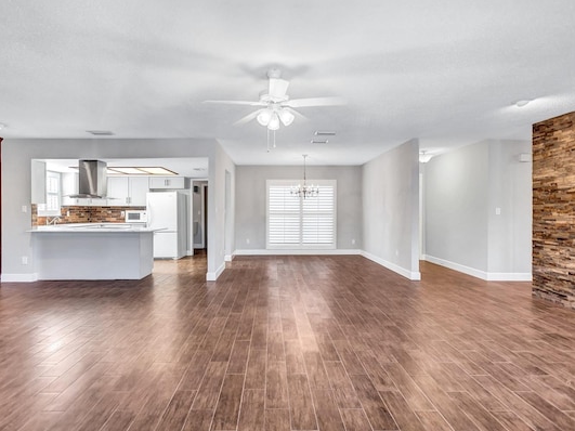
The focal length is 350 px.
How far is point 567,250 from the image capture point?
4.52 meters

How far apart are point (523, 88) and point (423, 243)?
5.52 m

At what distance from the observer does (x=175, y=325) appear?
3641mm

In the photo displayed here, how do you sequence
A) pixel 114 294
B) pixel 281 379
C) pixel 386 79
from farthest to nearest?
pixel 114 294, pixel 386 79, pixel 281 379

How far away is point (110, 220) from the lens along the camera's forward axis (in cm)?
924

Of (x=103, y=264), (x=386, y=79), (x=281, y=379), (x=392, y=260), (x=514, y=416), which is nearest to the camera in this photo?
(x=514, y=416)

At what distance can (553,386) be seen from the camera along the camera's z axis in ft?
8.08

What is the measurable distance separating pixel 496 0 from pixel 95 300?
17.0 ft

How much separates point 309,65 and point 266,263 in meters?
5.56

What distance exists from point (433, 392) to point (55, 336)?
3.33 metres

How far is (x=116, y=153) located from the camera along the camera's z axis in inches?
233

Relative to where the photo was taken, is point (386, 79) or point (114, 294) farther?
point (114, 294)

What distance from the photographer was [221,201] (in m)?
6.71

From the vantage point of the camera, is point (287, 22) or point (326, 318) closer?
point (287, 22)

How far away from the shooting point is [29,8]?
2091 mm

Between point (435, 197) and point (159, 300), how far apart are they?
6.35m

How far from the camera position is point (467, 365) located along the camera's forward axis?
277 centimetres

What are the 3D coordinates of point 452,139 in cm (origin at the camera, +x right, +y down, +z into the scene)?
(286, -133, 616)

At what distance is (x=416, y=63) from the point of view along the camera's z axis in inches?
116

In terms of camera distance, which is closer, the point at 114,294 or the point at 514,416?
the point at 514,416

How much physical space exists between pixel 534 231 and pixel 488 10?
3.96m

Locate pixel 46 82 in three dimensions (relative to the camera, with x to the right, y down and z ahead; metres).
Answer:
(-2.35, -1.29, 3.29)

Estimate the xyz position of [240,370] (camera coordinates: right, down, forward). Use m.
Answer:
(-0.35, 1.17, 2.62)
